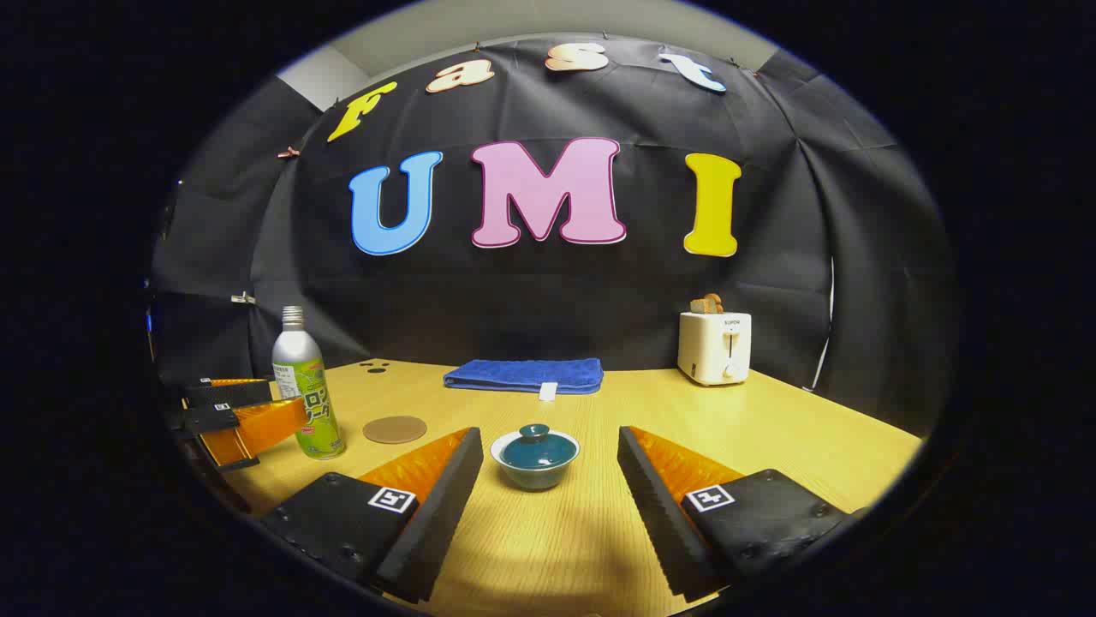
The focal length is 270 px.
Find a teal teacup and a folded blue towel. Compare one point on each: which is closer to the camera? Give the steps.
Teal teacup: at (536, 456), depth ≈ 20.6 cm
Folded blue towel: at (523, 375), depth ≈ 61.5 cm
Compare the depths: 20.6 < 61.5
Answer: teal teacup
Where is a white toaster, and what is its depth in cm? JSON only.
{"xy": [716, 347], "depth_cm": 48.5}
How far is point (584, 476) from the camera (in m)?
0.241
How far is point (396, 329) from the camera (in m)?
0.752
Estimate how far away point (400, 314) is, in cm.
73.9
